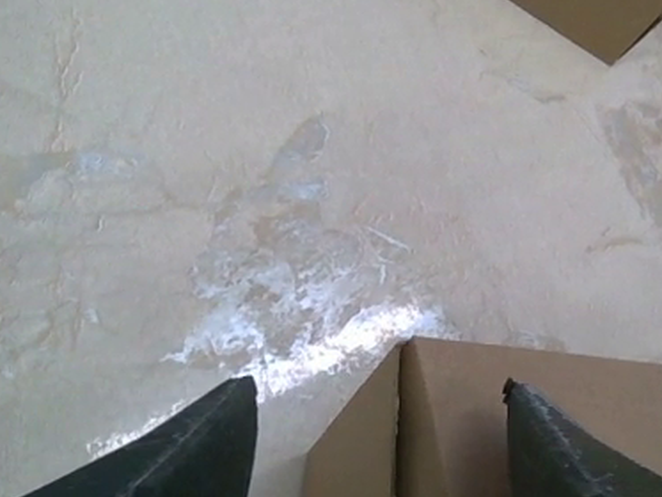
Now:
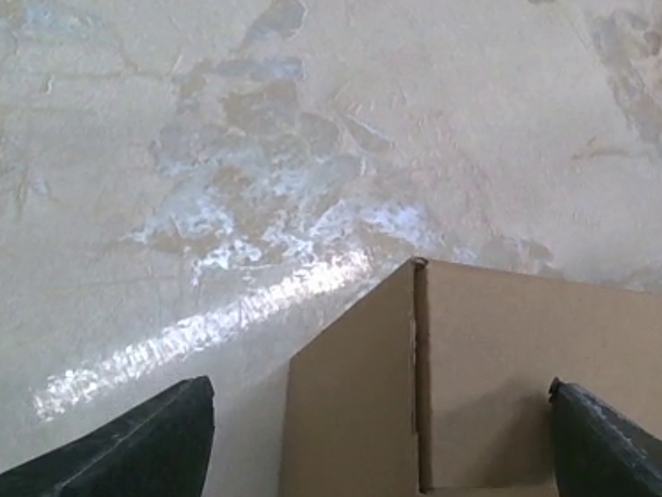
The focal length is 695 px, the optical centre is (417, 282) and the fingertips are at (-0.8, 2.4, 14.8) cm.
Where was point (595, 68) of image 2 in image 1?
[607, 160]
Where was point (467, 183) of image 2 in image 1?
[484, 283]
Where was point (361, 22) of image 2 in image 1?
[379, 138]
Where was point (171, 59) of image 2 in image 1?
[206, 190]
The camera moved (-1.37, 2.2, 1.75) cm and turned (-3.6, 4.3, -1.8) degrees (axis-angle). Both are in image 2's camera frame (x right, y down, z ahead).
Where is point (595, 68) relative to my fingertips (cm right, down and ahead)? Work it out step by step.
In image 1: (607, 160)
Lens distortion: small
Without the rotation = (607, 160) rotated by (3.6, -4.3, 1.8) degrees = (558, 122)
Disparity in y = 122 - 68 = 54 px
Pixels from centre = 122 - 282 = -160 px
Depth = (focal length * move down - pixels from centre * move ahead) / disparity = (695 * 2.2 - (-160) * 1.75) / 54 = (1529 - (-280)) / 54 = 1809 / 54 = 33.5 cm
Right of the camera = (x - centre x) * depth / focal length = (595 - 417) * 33.5 / 695 = 8.6 cm
Down from the camera = (y - centre y) * depth / focal length = (68 - 282) * 33.5 / 695 = -10.3 cm
Offset = (right, down, depth) - fingertips = (8.6, -10.3, 33.5) - (-0.8, 2.4, 14.8) = (9.4, -12.7, 18.7) cm
Between the fingers? no
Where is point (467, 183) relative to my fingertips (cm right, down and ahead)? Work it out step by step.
In image 1: (484, 283)
Lens distortion: small
Without the rotation = (484, 283) rotated by (3.6, -4.3, 1.8) degrees = (432, 241)
Disparity in y = 241 - 183 = 58 px
Pixels from centre = 241 - 282 = -41 px
Depth = (focal length * move down - pixels from centre * move ahead) / disparity = (695 * 2.2 - (-41) * 1.75) / 58 = (1529 - (-71.75)) / 58 = 1600.75 / 58 = 27.6 cm
Right of the camera = (x - centre x) * depth / focal length = (467 - 417) * 27.6 / 695 = 2.0 cm
Down from the camera = (y - centre y) * depth / focal length = (183 - 282) * 27.6 / 695 = -3.9 cm
Offset = (right, down, depth) - fingertips = (2.0, -3.9, 27.6) - (-0.8, 2.4, 14.8) = (2.8, -6.3, 12.8) cm
Between the fingers? no
